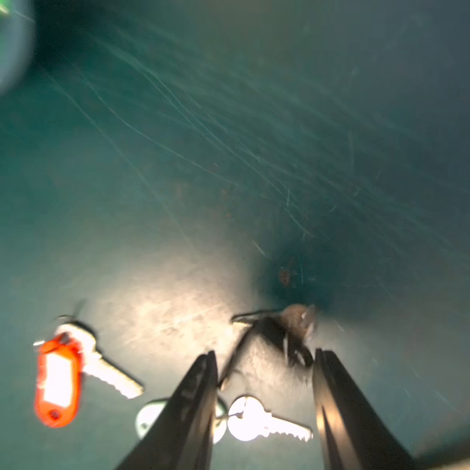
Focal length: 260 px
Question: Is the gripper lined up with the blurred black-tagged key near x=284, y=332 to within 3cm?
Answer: yep

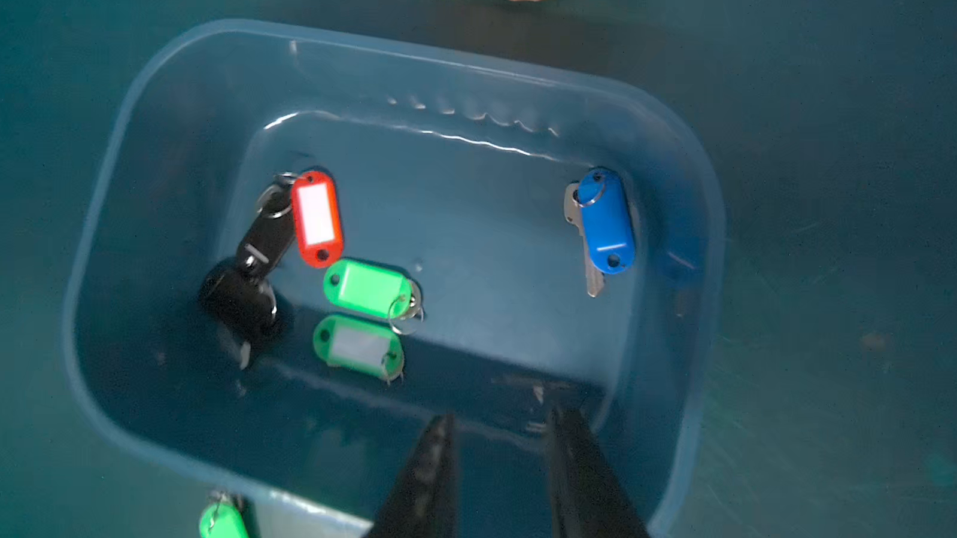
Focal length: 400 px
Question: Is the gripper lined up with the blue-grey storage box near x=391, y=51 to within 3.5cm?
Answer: nope

